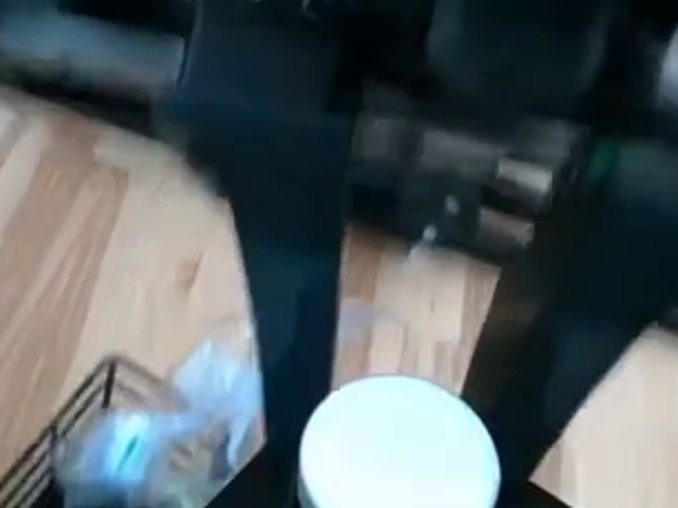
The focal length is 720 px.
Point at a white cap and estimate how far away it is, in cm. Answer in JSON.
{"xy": [400, 467], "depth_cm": 8.0}
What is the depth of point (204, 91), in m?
0.100
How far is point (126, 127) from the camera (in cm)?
48.1
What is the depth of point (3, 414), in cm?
36.5
